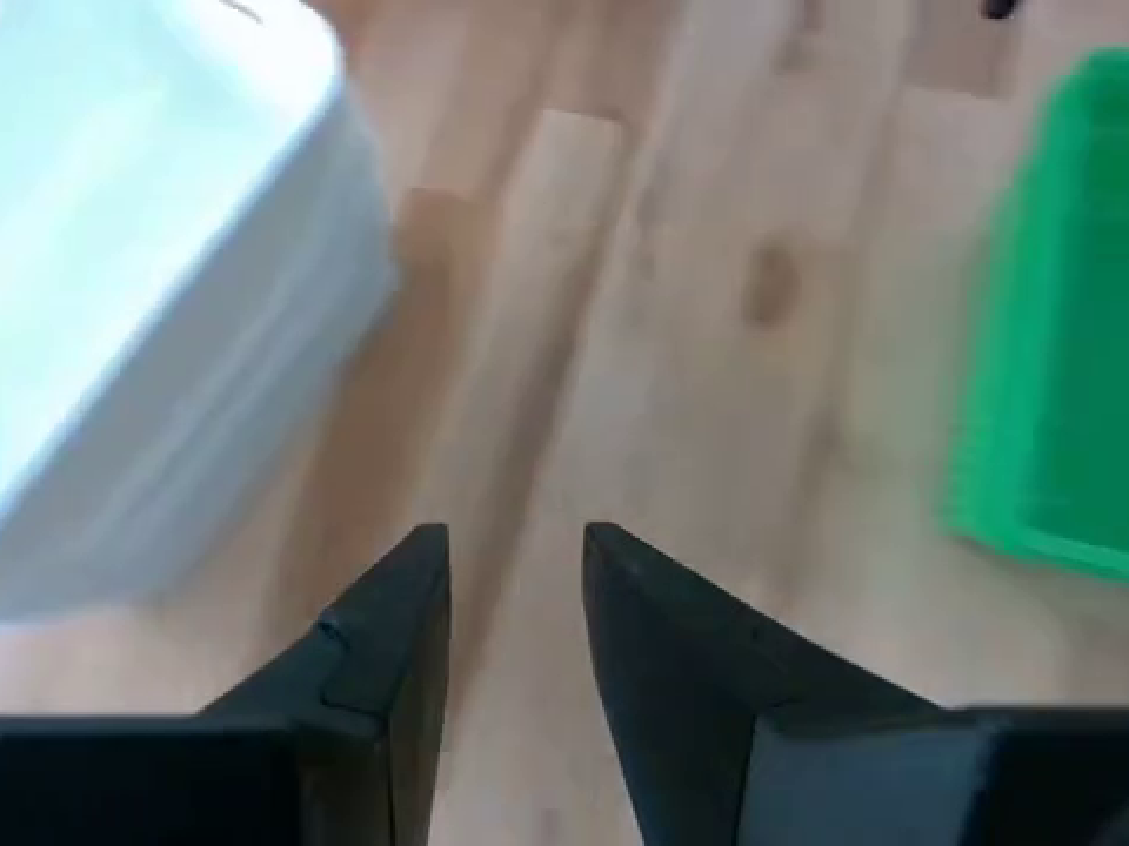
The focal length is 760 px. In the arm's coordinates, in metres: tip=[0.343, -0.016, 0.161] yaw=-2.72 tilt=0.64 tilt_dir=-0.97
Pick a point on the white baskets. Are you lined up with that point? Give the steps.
White baskets: pixel (3, 306)
Where the gripper would land if it went straight down: (550, 614)
Offset right in the image ~ -0.204 m
Offset up in the image ~ 0.115 m
Image right, in the arm's axes = (cos(yaw), sin(yaw)) = (cos(-2.72), sin(-2.72)) = (-0.912, -0.409)
Image up, in the arm's axes = (-sin(yaw), cos(yaw)) = (0.409, -0.912)
Move = offset right * image right + offset up * image up = -0.204 * (-0.912, -0.409) + 0.115 * (0.409, -0.912) = (0.233, -0.021) m
New position = tip + move = (0.343, -0.016) + (0.233, -0.021) = (0.576, -0.037) m
Length of the move = sqrt(0.233**2 + (-0.021)**2) = 0.234 m
Lined up (within 0.02 m)? 0.234 >= 0.02, so no
